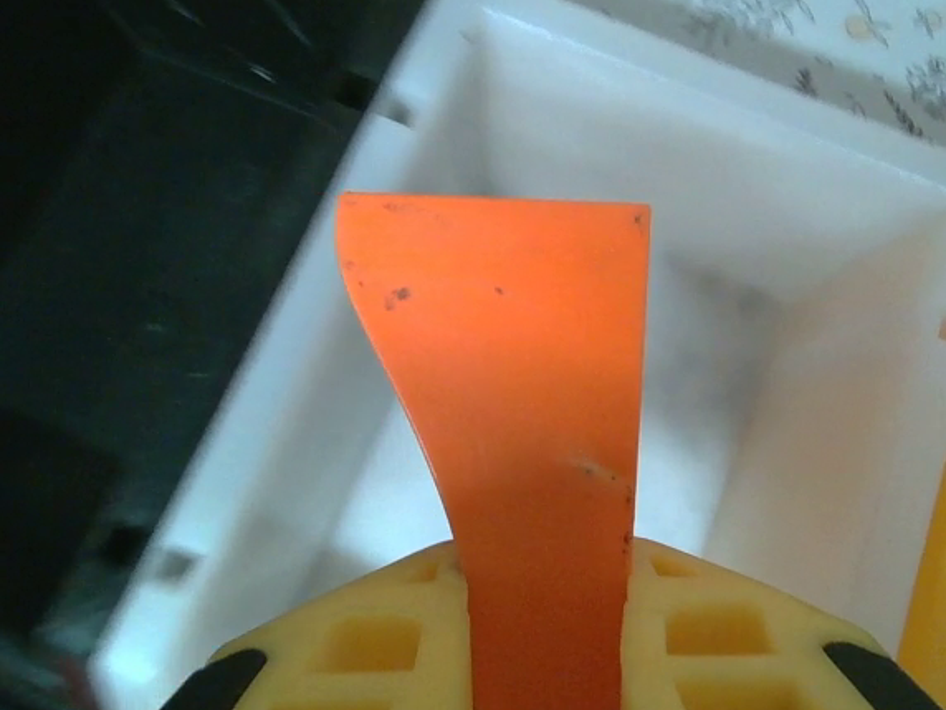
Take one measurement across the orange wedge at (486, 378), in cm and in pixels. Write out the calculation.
Physical size ≈ 4.5 cm
Opposite edges: (473, 687), (494, 200)
Apparent size = √((494 − 473)² + (687 − 200)²) = 487 px
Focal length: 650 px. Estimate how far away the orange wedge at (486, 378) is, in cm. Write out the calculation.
Depth = focal length × physical size / apparent size = 650 × 4.5 / 487 = 6.0 cm
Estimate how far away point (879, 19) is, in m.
0.223
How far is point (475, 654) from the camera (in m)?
0.062
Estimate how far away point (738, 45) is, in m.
0.218
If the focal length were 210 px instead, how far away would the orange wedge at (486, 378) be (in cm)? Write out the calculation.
Depth = focal length × physical size / apparent size = 210 × 4.5 / 487 = 1.9 cm
